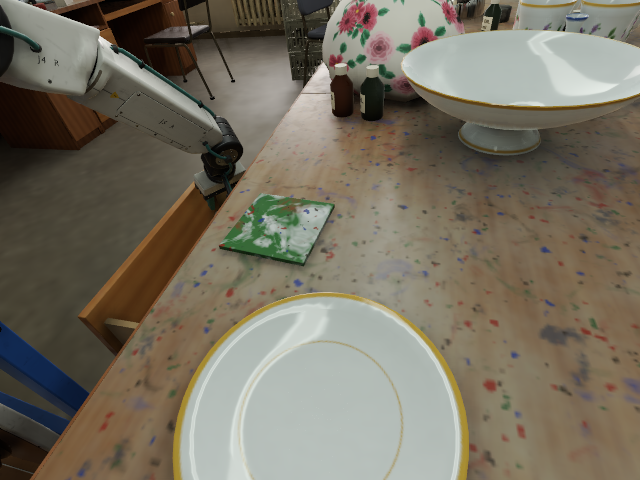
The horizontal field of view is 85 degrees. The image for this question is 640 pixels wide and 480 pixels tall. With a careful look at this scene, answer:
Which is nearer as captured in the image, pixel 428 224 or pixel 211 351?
pixel 211 351

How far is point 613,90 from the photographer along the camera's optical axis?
464 millimetres

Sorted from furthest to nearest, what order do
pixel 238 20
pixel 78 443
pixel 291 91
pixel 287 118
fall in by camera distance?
pixel 238 20 → pixel 291 91 → pixel 287 118 → pixel 78 443

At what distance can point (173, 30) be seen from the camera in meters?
2.947

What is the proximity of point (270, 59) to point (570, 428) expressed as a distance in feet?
13.431

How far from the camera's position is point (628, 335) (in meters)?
0.294

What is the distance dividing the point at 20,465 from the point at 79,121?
2.331 metres

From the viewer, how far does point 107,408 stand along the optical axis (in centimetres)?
28.9

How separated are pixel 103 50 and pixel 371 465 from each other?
1.753 ft

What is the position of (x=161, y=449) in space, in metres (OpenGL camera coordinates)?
(-0.119, -0.157, -0.262)

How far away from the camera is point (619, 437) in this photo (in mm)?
241

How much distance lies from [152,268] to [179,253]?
0.095 metres

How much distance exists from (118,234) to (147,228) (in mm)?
141

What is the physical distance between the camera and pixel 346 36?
0.673 m

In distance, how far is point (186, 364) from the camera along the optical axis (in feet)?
1.024

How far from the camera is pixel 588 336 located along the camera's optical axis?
29.7 cm

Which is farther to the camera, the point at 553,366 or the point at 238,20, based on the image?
the point at 238,20

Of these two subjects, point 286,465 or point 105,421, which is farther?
point 105,421

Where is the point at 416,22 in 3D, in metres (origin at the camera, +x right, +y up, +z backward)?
(0.168, 0.379, -0.610)

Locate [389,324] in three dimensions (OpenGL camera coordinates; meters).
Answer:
(0.060, -0.073, -0.301)

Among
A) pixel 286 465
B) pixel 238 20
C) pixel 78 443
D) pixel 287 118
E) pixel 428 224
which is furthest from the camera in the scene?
pixel 238 20

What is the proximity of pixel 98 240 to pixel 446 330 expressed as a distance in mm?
1854

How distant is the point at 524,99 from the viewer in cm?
54.9
